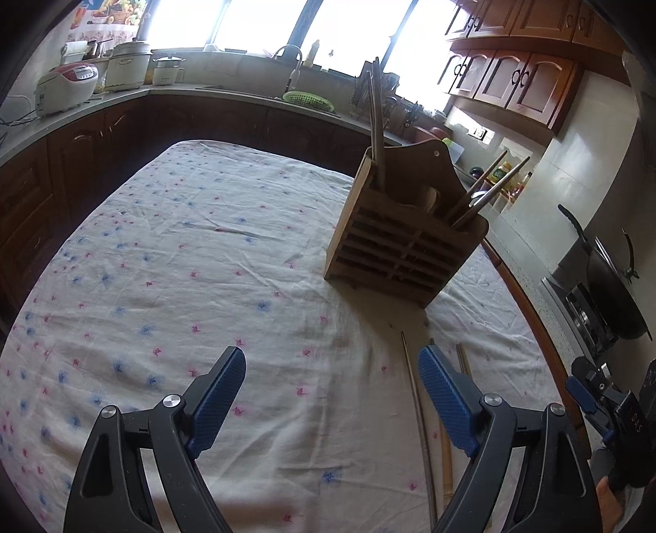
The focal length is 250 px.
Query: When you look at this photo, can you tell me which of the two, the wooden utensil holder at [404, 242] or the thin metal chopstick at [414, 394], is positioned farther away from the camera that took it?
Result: The wooden utensil holder.
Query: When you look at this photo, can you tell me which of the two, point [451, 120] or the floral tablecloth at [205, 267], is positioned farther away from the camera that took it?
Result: Point [451, 120].
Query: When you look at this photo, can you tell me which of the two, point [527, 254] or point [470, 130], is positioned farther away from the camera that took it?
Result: Point [470, 130].
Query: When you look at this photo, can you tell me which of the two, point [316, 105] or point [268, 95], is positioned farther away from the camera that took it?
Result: Point [268, 95].
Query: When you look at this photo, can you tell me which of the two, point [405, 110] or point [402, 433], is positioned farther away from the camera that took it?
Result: Point [405, 110].
